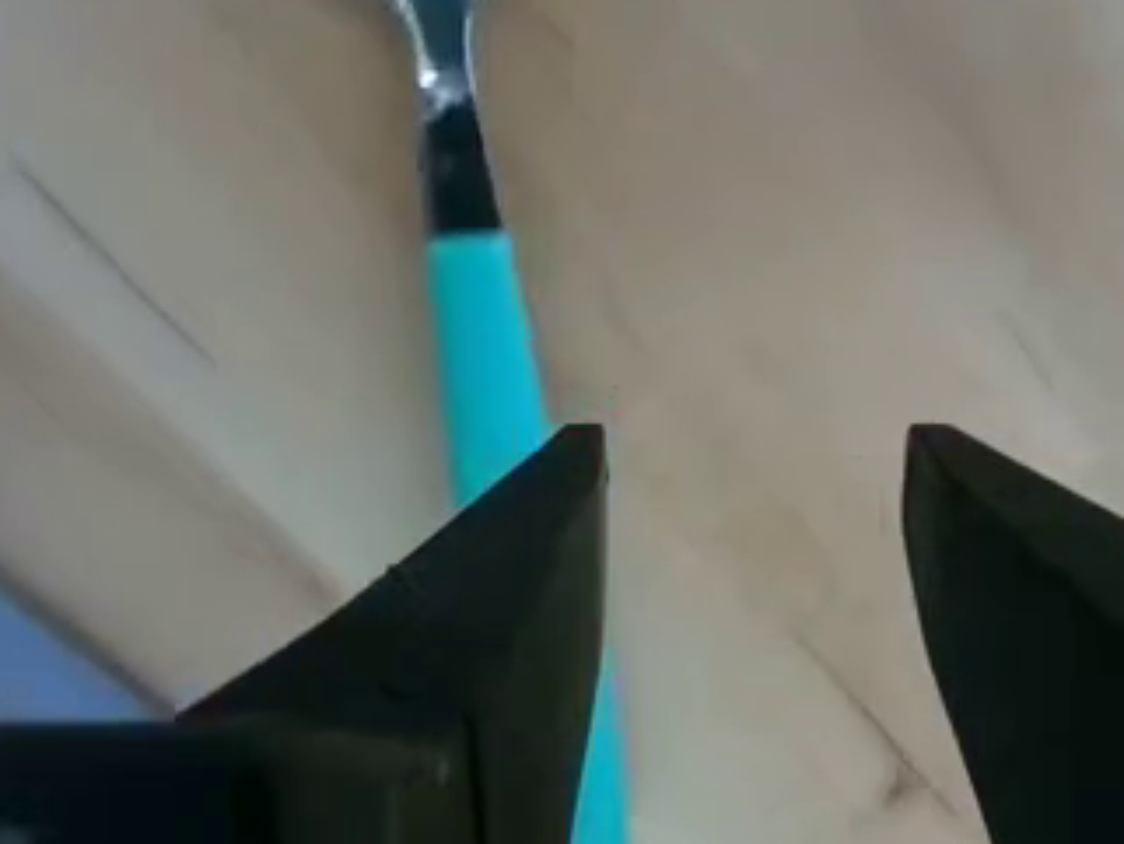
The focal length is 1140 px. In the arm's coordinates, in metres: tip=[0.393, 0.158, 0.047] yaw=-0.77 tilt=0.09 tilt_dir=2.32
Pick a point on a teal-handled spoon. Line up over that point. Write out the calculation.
Teal-handled spoon: pixel (442, 89)
Spot straight below the gripper: (780, 313)
Offset right in the picture ≈ -0.041 m
Offset up in the picture ≈ 0.031 m
Picture right, in the arm's axes = (cos(yaw), sin(yaw)) = (cos(-0.77), sin(-0.77)) = (0.718, -0.696)
Picture up, in the arm's axes = (-sin(yaw), cos(yaw)) = (0.696, 0.718)
Move = offset right · picture right + offset up · picture up = -0.041 · (0.718, -0.696) + 0.031 · (0.696, 0.718) = (-0.008, 0.051) m
Goal = tip + move = (0.393, 0.158) + (-0.008, 0.051) = (0.385, 0.209) m
Distance to move = √((-0.008)² + 0.051²) = 0.052 m
Already lined up (within 0.02 m)? 0.052 ≥ 0.02, so no
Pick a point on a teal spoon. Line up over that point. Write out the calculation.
Teal spoon: pixel (463, 194)
Spot straight below the gripper: (780, 313)
Offset right in the picture ≈ -0.038 m
Offset up in the picture ≈ 0.019 m
Picture right, in the arm's axes = (cos(yaw), sin(yaw)) = (cos(-0.77), sin(-0.77)) = (0.718, -0.696)
Picture up, in the arm's axes = (-sin(yaw), cos(yaw)) = (0.696, 0.718)
Move = offset right · picture right + offset up · picture up = -0.038 · (0.718, -0.696) + 0.019 · (0.696, 0.718) = (-0.014, 0.040) m
Goal = tip + move = (0.393, 0.158) + (-0.014, 0.040) = (0.379, 0.198) m
Distance to move = √((-0.014)² + 0.040²) = 0.042 m
Already lined up (within 0.02 m)? 0.042 ≥ 0.02, so no
